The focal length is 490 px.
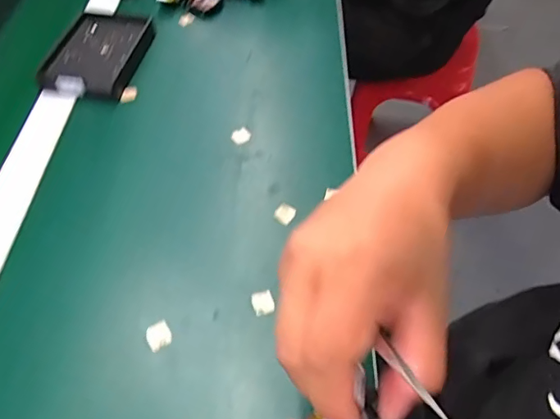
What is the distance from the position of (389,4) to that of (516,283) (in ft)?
2.23

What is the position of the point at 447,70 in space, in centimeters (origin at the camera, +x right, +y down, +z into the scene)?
(38.5, -31.8, 111.8)

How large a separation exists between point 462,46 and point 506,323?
0.85m

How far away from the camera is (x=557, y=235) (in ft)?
1.63

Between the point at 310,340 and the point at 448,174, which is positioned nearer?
the point at 310,340

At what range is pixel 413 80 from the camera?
1151mm

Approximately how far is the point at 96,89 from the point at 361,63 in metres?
0.71

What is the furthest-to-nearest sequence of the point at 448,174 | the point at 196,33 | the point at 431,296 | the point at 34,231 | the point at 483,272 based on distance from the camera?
1. the point at 196,33
2. the point at 483,272
3. the point at 34,231
4. the point at 448,174
5. the point at 431,296

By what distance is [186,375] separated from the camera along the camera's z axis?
0.35 meters

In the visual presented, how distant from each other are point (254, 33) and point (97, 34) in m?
0.19

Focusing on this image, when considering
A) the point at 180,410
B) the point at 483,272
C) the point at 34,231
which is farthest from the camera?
the point at 483,272

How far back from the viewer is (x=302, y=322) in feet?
0.66

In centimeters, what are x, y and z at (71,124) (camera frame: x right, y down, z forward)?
(-22.0, -9.0, 52.5)

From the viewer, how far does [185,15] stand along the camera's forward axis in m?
0.65

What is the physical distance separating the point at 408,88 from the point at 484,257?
746mm

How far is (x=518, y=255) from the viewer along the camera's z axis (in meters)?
0.52

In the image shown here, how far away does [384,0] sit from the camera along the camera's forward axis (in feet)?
3.22

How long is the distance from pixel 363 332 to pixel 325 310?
1.8 cm

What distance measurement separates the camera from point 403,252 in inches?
8.31

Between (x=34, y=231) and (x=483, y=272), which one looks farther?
(x=483, y=272)

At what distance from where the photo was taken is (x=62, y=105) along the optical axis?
0.53 m

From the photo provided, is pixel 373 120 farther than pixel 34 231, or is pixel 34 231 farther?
pixel 373 120

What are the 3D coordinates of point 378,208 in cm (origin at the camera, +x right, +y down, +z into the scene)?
(4.5, 0.0, 22.2)
